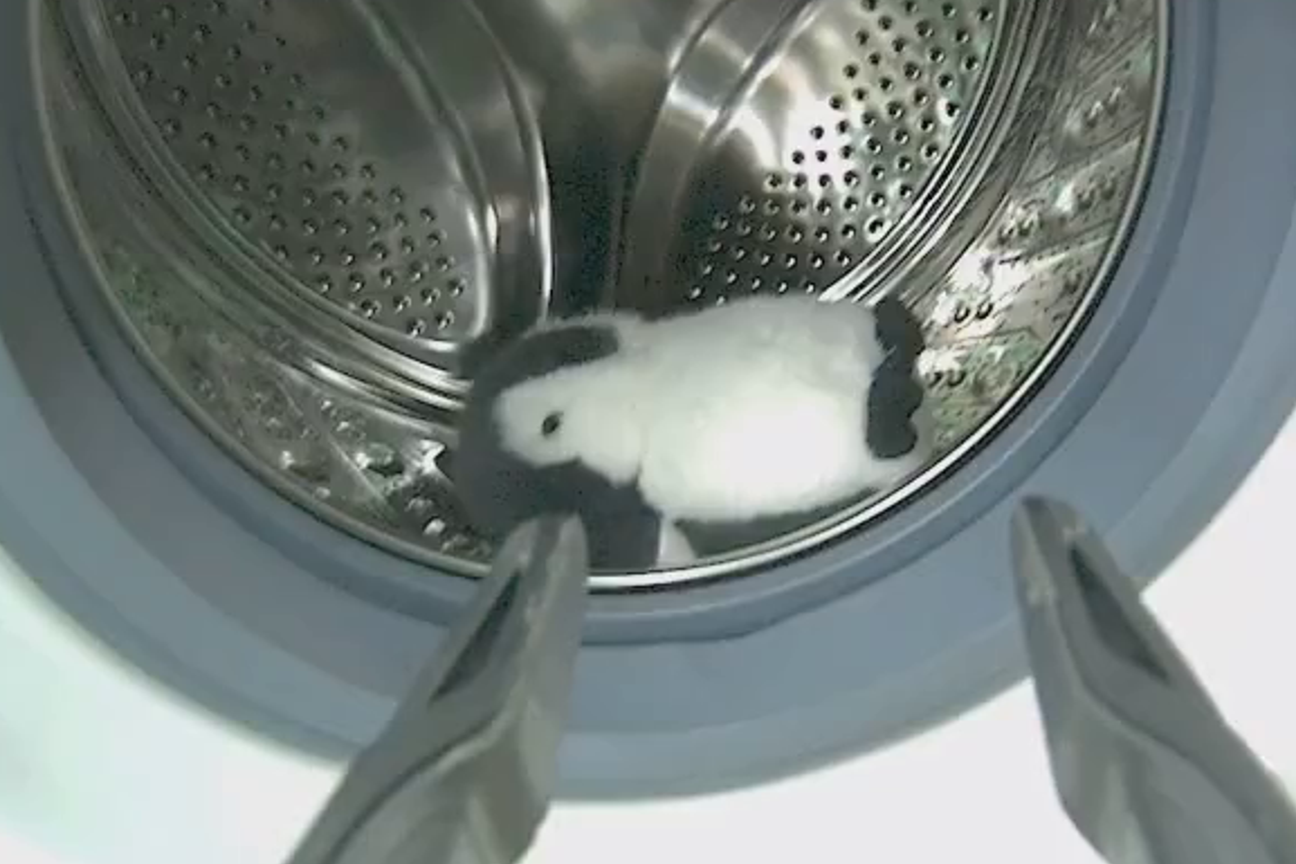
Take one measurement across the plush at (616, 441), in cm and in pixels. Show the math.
Real size: about 20.6 cm
Endpoints: (445, 460), (916, 410)
Size in the image = sqrt((916 - 445)^2 + (460 - 410)^2) = 474 px
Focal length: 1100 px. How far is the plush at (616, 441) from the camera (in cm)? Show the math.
Depth = focal length * real size / size in the image = 1100 * 20.6 / 474 = 47.8 cm
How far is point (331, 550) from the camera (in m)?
0.33
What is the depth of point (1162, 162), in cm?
30.8
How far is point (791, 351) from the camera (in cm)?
47.8
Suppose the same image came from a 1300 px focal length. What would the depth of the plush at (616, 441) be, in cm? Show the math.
Depth = focal length * real size / size in the image = 1300 * 20.6 / 474 = 56.5 cm
